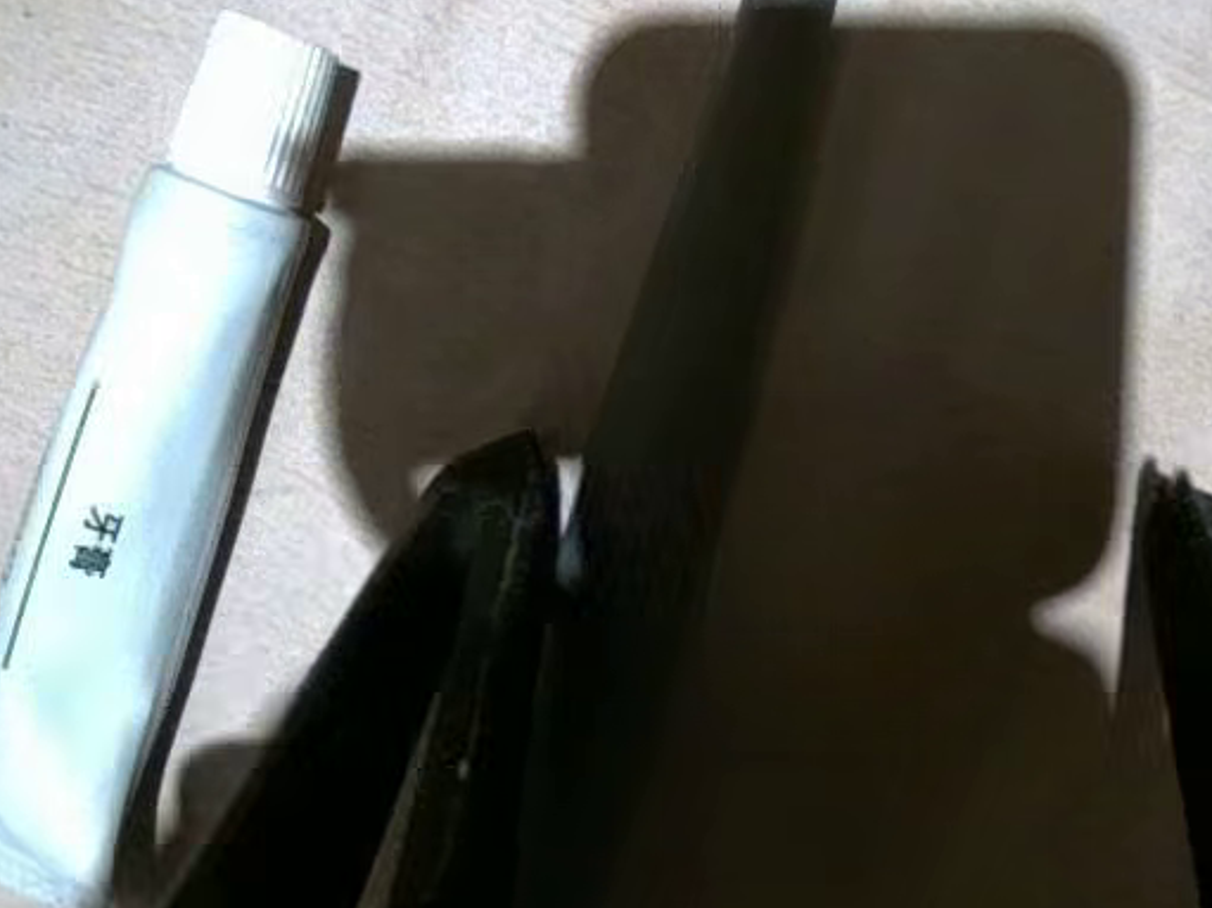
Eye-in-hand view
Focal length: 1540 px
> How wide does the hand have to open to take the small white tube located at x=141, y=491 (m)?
0.015 metres wide.
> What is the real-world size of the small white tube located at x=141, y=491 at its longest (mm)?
Around 73 millimetres long.
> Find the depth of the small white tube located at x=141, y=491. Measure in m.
Its depth is about 0.116 metres.
